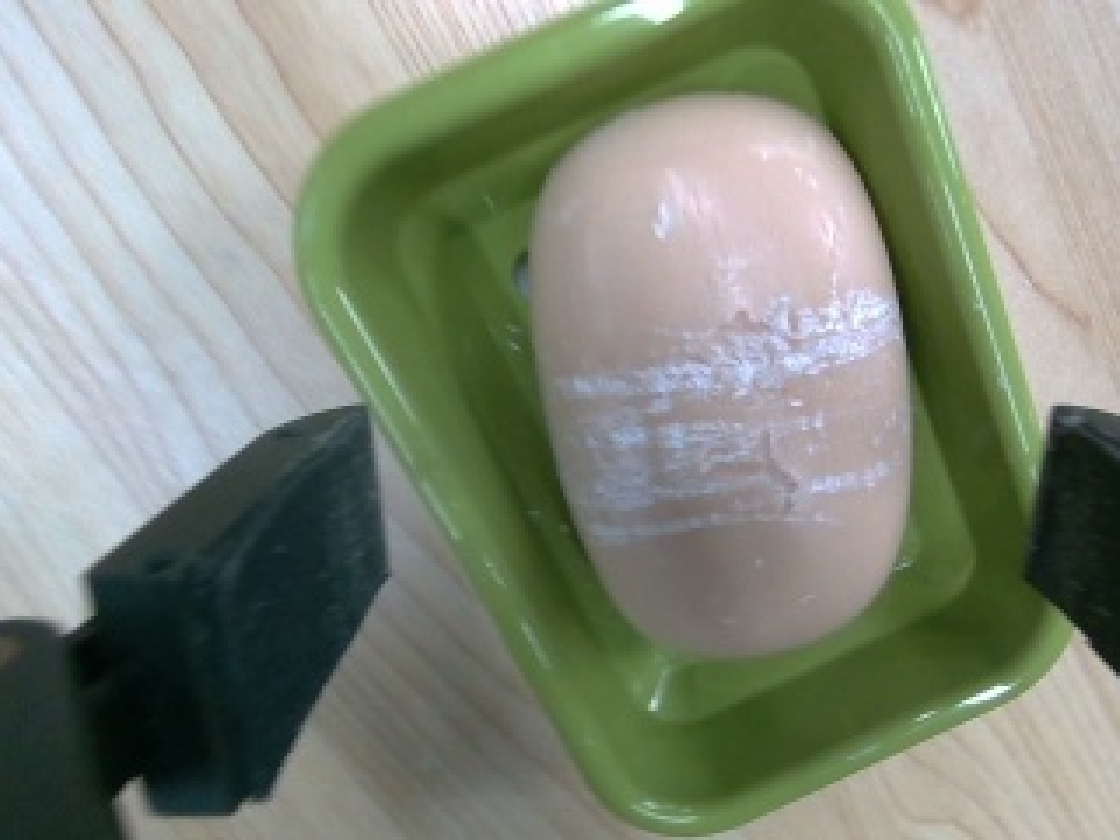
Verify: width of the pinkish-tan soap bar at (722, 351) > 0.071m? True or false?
false
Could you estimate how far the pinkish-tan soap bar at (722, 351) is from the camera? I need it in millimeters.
108mm
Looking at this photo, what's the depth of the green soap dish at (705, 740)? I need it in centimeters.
14.7cm
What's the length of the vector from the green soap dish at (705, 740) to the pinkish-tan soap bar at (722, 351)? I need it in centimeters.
8.1cm
